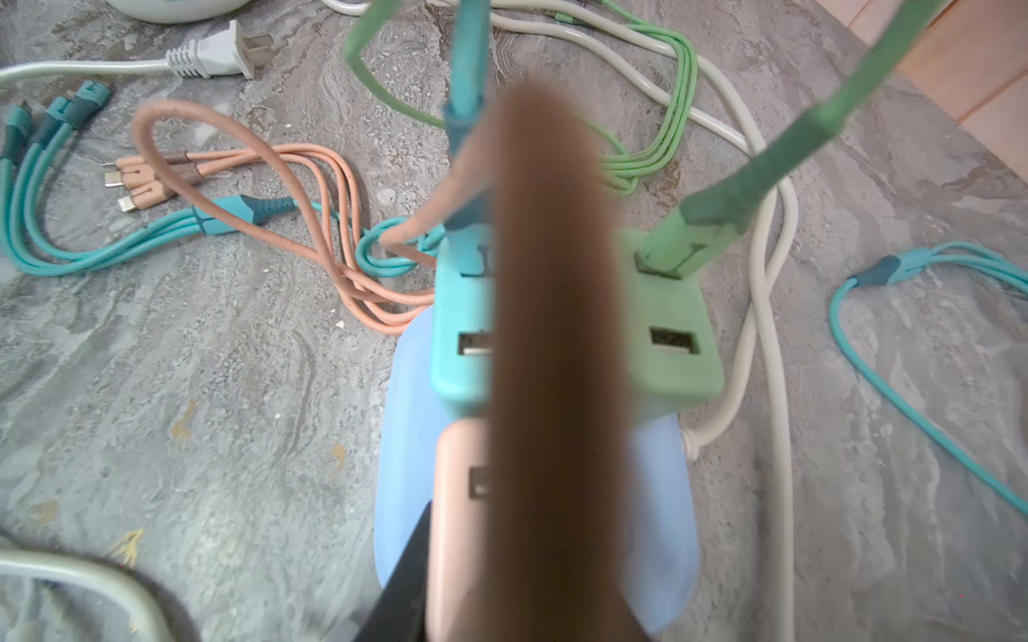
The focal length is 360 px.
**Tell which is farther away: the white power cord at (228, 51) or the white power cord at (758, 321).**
white power cord at (228, 51)

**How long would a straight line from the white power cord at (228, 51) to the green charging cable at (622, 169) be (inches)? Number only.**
9.3

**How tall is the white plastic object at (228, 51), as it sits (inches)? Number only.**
0.7

